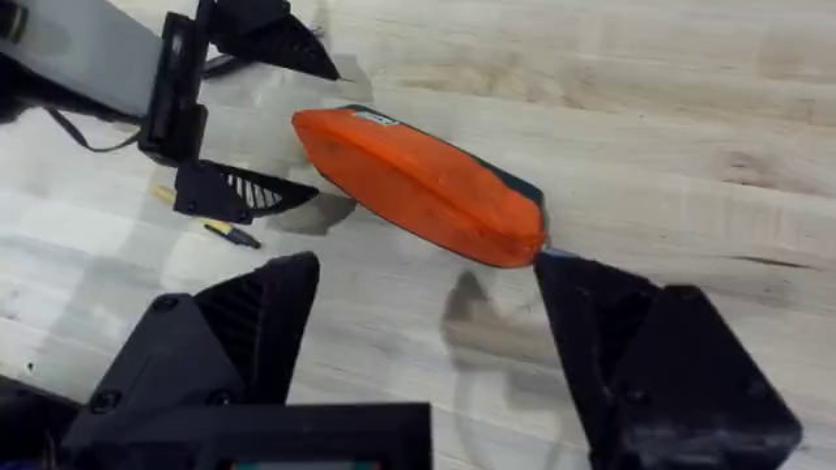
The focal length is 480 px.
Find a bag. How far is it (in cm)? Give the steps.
Location: (418, 183)
Edges: (292, 121), (543, 242)
Size in pixels = sqrt((543 - 292)**2 + (242 - 121)**2) = 279 px
Physical size ~ 22.4 cm
Depth = focal length * physical size / size in pixels = 480 * 22.4 / 279 = 38.5 cm
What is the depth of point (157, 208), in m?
0.506
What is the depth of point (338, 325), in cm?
44.6
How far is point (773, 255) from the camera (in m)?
0.374
